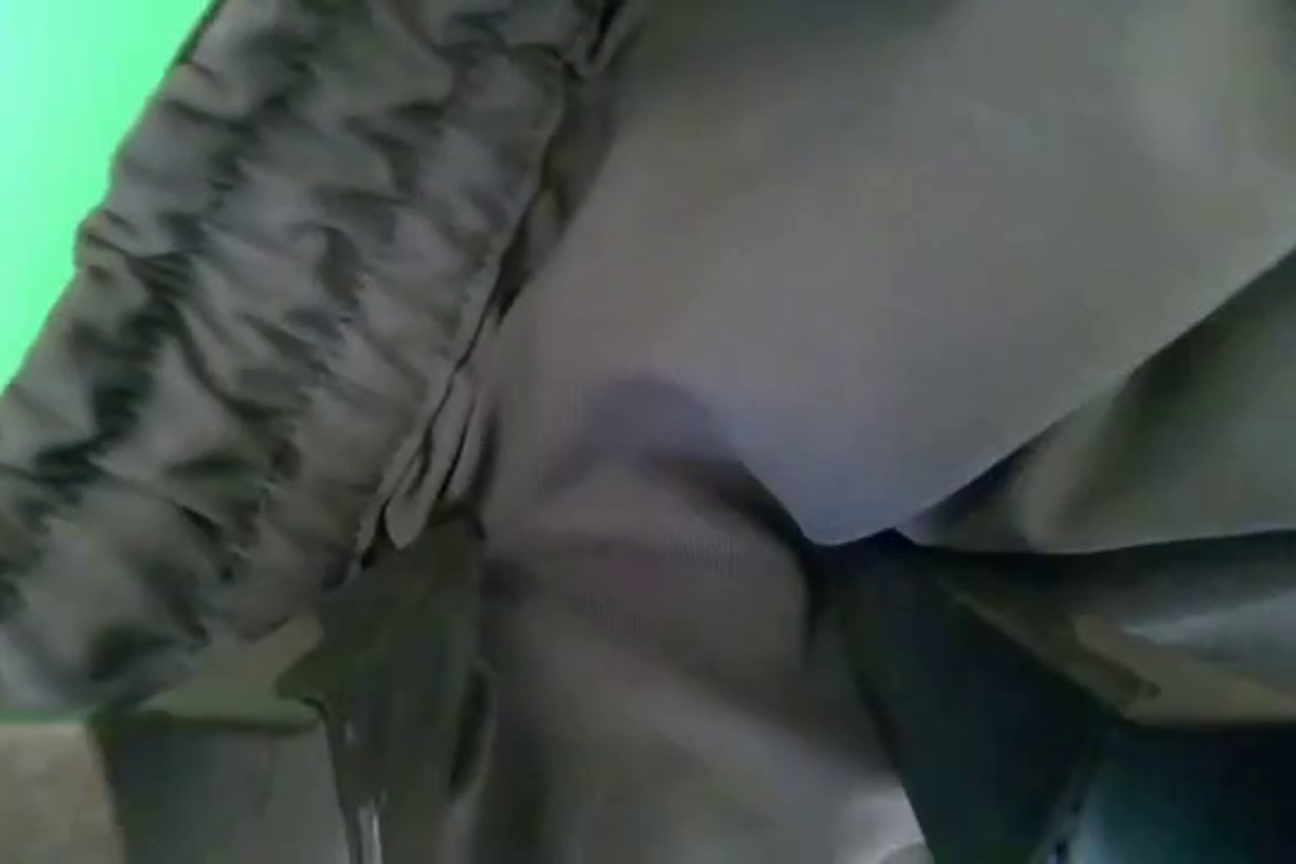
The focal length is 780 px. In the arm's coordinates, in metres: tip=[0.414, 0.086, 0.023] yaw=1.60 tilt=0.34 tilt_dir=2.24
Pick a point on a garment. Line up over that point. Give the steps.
Garment: pixel (726, 284)
Spot straight below the gripper: (656, 563)
Gap right in the picture ≈ 0.003 m
Gap up in the picture ≈ 0.038 m
Picture right, in the arm's axes = (cos(yaw), sin(yaw)) = (cos(1.60), sin(1.60)) = (-0.029, 1.000)
Picture up, in the arm's axes = (-sin(yaw), cos(yaw)) = (-1.000, -0.029)
Move = gap right * picture right + gap up * picture up = 0.003 * (-0.029, 1.000) + 0.038 * (-1.000, -0.029) = (-0.038, 0.002) m
Goal = tip + move = (0.414, 0.086) + (-0.038, 0.002) = (0.376, 0.088) m
Length of the move = sqrt((-0.038)^2 + 0.002^2) = 0.038 m
Already lined up (within 0.02 m)? 0.038 >= 0.02, so no
